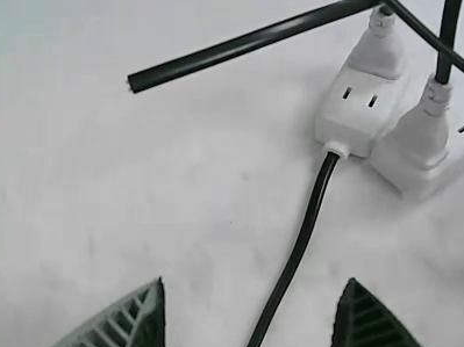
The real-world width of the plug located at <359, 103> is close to three centimetres.
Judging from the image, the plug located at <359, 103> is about five centimetres long.
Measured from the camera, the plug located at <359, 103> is twenty-four centimetres away.
